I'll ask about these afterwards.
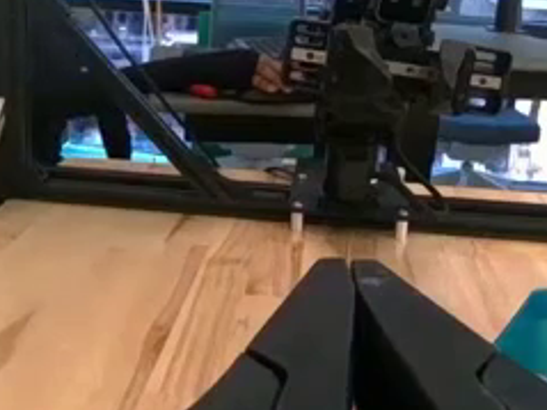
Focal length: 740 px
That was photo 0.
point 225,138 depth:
1023 mm
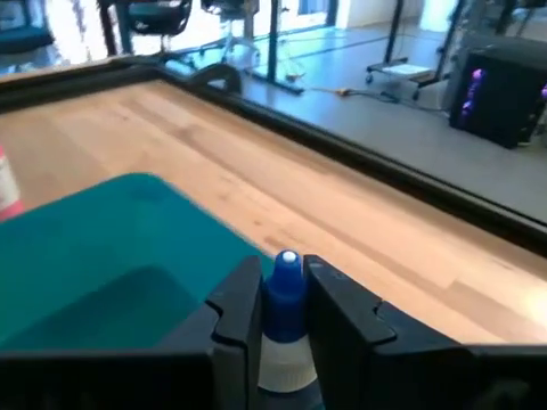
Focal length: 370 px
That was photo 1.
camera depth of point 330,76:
3392 mm
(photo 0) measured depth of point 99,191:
792 mm
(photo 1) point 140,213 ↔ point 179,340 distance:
184 mm
